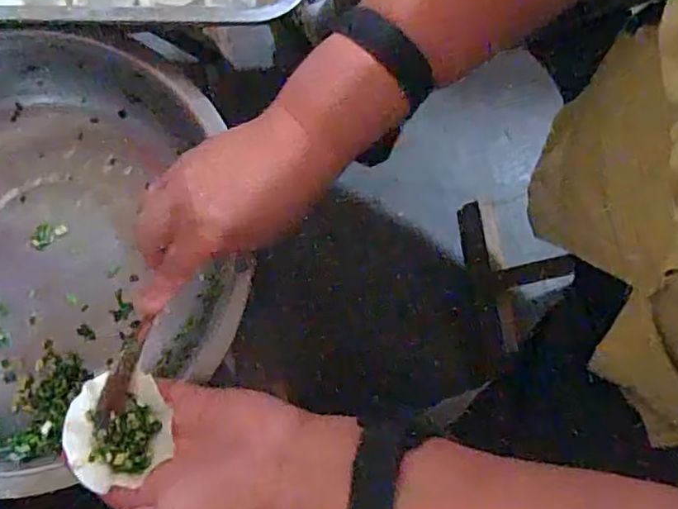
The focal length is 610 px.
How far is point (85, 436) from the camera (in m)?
0.363
